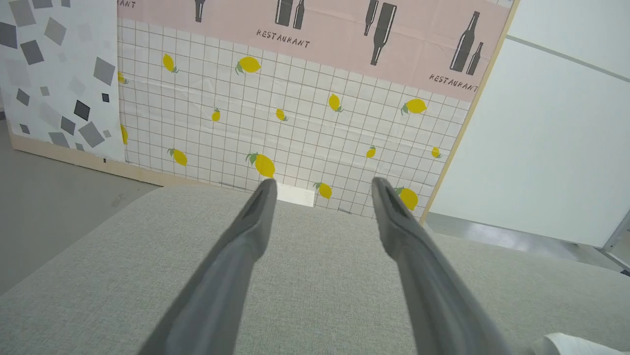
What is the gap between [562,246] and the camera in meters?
1.21

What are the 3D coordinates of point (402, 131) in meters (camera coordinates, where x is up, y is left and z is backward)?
(0.129, -0.318, -0.859)

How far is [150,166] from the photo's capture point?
976mm

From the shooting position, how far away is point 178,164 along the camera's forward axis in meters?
0.96

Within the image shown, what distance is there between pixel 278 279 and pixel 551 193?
1430mm

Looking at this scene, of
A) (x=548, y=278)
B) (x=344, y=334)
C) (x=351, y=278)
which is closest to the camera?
(x=344, y=334)

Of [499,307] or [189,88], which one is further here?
[189,88]

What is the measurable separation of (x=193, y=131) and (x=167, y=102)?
13.3cm

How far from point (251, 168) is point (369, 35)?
624mm

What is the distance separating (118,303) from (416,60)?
0.89 metres

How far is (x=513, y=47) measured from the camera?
2.939ft

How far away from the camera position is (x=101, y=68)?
2.743 ft

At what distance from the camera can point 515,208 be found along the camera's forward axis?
1.14m

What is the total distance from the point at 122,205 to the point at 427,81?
1153mm

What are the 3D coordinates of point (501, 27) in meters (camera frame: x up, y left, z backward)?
(0.435, -0.586, -0.728)

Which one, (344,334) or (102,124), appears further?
(102,124)

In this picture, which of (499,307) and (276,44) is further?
(276,44)

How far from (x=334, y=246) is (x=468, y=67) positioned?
0.77 meters

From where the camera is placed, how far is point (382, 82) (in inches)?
31.73

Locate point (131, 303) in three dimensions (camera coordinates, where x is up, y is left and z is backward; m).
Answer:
(-0.125, 0.167, -0.215)

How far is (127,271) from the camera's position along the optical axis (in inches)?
9.72

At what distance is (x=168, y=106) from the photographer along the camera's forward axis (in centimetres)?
87.9

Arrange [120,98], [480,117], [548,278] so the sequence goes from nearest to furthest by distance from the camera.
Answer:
[548,278] < [120,98] < [480,117]
